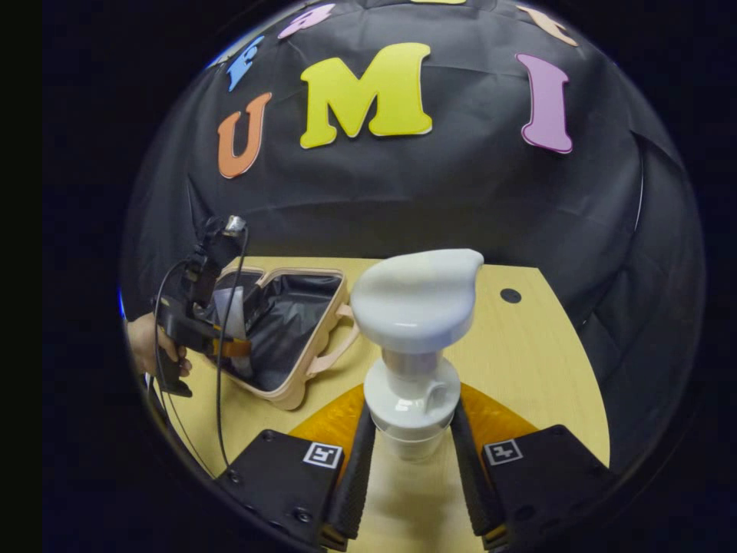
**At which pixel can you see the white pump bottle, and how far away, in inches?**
x=414, y=307, 2.8 inches

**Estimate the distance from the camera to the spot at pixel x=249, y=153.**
The spot at pixel x=249, y=153 lies at roughly 27.1 inches from the camera.

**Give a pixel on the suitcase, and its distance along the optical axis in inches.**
x=295, y=395, 13.8 inches

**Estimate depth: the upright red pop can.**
No upright red pop can in view, so I can't say.

